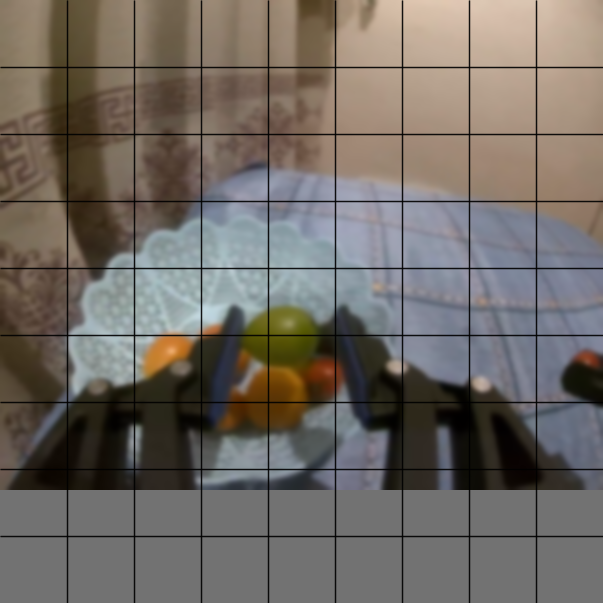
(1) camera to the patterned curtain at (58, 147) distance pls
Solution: 19.4 cm
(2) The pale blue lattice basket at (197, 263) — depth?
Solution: 24.6 cm
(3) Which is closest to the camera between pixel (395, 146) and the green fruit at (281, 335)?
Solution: The green fruit at (281, 335)
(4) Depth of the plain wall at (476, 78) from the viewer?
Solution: 80.5 cm
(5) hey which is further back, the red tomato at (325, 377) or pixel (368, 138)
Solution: Pixel (368, 138)
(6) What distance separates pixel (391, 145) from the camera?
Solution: 104.4 cm
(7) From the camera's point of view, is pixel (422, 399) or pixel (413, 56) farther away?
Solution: Pixel (413, 56)
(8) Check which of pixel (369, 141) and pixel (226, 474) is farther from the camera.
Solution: Pixel (369, 141)
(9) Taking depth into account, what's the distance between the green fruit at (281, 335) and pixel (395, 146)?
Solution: 109.7 cm
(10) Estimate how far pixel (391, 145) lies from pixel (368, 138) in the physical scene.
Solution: 9.7 cm
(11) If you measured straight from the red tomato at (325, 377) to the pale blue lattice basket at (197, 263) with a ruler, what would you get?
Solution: 15.4 cm
